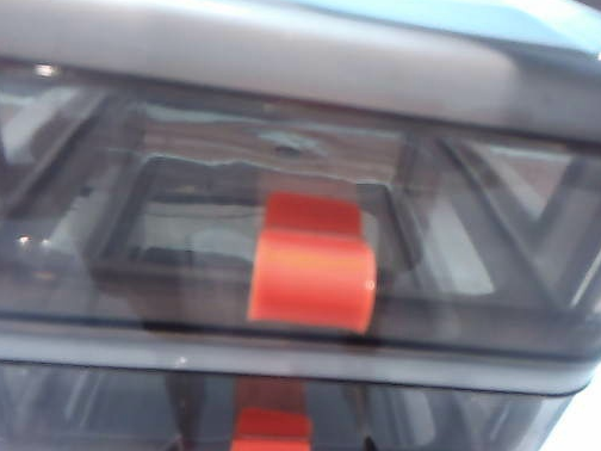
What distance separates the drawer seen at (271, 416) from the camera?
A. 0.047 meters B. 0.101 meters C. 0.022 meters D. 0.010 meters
B
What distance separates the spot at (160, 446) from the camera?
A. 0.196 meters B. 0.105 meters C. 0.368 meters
B
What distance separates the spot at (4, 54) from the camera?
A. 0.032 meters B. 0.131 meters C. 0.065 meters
C
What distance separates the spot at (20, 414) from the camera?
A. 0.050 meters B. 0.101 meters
B
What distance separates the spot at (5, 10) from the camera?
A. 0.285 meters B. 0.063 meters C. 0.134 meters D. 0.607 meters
B
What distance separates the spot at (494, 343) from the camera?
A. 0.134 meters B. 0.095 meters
B
